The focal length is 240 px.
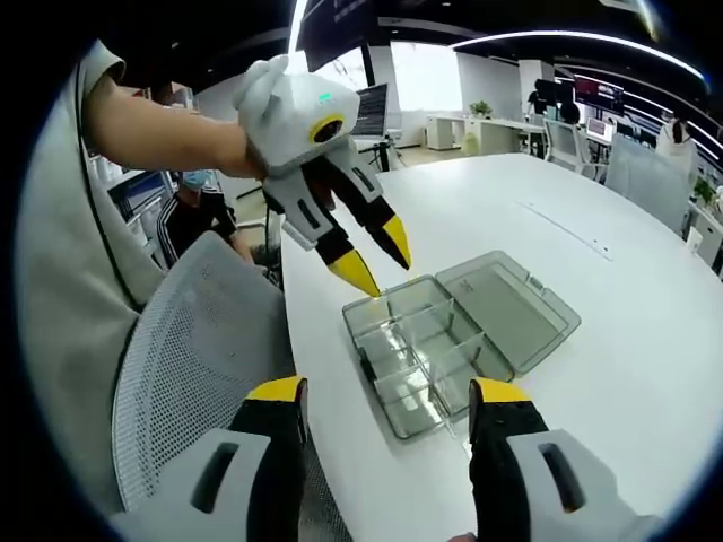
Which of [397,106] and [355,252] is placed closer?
[355,252]

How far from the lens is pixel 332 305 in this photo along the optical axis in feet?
1.118

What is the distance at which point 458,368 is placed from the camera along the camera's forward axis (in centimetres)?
23.4

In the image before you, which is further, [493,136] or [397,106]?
[397,106]

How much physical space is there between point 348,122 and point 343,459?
281mm

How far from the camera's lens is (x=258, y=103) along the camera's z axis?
9.9 centimetres

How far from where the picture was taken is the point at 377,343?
0.802 feet

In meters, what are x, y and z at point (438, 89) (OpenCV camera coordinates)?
(1.226, -3.799, 3.681)

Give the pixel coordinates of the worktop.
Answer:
(633, 339)

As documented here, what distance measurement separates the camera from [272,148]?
0.127m

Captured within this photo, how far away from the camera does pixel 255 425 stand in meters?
0.065

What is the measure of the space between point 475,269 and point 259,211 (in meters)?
3.438

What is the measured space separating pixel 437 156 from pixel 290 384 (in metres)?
4.433

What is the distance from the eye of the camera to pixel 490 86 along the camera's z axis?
3712mm

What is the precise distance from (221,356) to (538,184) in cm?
90.4

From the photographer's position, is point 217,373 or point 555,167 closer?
point 217,373

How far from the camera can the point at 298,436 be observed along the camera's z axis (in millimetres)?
66

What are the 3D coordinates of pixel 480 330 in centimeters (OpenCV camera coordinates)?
(10.1, 5.5, 21.8)
